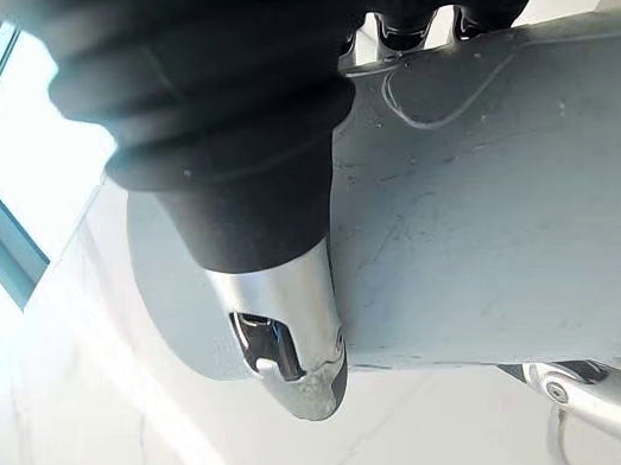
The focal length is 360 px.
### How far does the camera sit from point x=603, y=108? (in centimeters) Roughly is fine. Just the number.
8

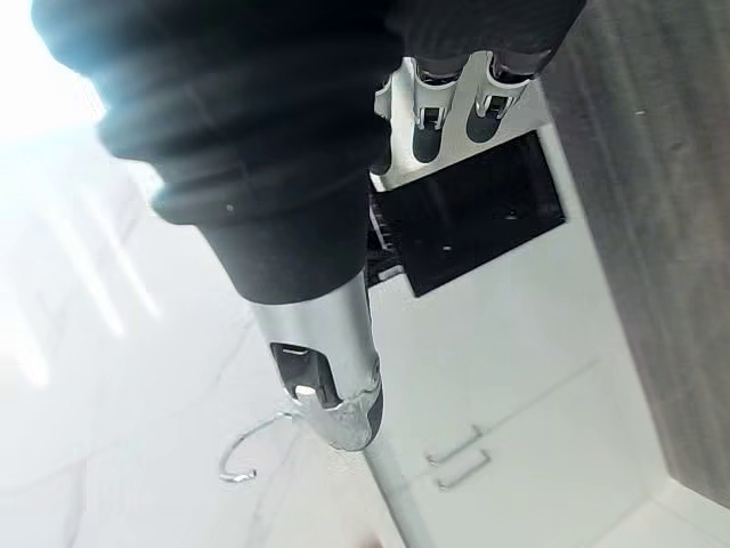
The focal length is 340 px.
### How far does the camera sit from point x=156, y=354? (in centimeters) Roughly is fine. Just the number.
72

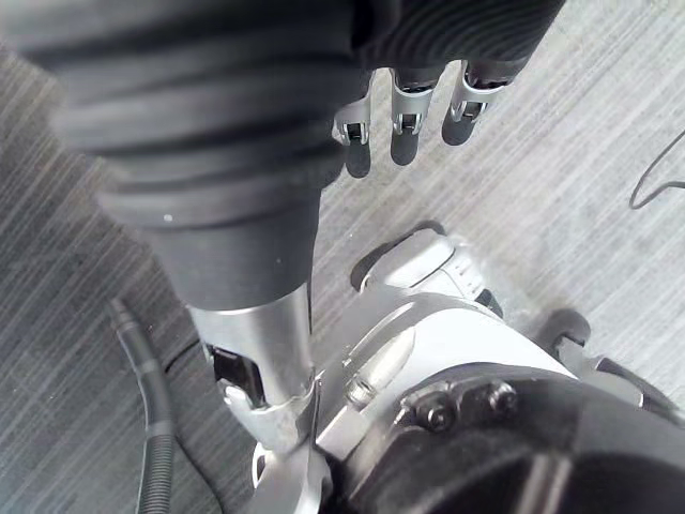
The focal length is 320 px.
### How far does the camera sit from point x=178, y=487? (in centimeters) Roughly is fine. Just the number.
71

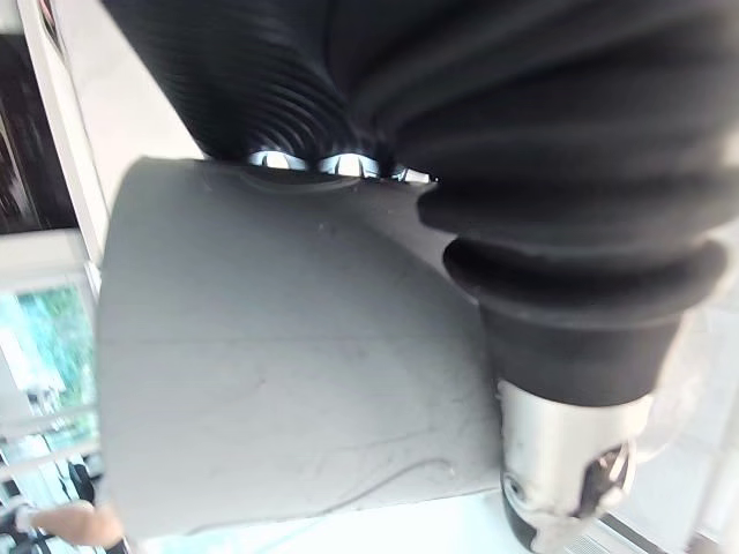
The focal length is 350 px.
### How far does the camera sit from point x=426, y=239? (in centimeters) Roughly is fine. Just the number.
8

